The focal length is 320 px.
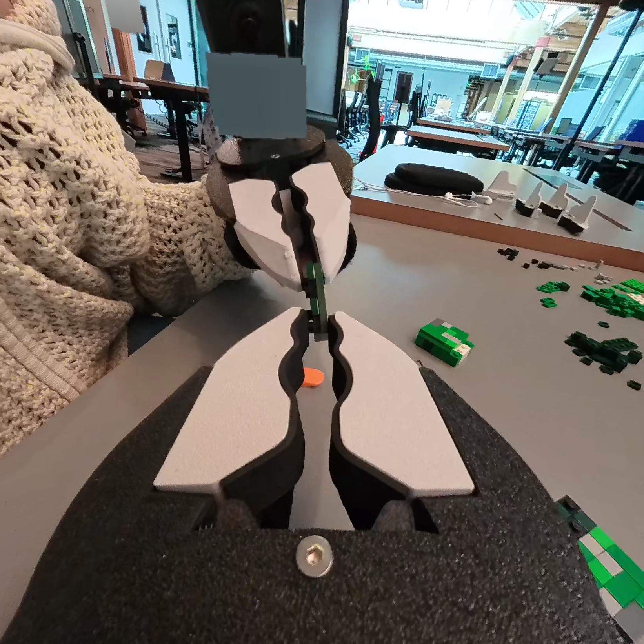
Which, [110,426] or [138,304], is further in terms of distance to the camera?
[138,304]

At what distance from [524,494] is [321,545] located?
0.042m

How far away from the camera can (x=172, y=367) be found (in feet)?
0.746

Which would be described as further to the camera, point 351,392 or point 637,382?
point 637,382

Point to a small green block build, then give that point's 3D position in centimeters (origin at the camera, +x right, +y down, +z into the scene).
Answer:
[444,340], at (10.4, 1.7, 26.9)

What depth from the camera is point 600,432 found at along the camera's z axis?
0.225 meters

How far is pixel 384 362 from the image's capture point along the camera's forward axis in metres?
0.096

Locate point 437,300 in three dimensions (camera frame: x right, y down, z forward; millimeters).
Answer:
(130, -22, 361)

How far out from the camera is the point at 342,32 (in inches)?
29.52

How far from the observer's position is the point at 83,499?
2.29 inches

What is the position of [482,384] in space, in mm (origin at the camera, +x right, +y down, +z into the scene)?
(129, 51, 253)

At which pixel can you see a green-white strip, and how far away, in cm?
(625, 572), 13.6 cm

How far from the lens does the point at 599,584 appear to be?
131 millimetres

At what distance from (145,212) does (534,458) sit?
1.143ft

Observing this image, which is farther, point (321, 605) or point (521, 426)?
point (521, 426)

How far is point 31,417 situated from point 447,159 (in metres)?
1.409

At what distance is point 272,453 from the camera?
0.221ft

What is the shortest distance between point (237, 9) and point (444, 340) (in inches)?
9.83

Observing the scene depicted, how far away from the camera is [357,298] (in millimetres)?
344
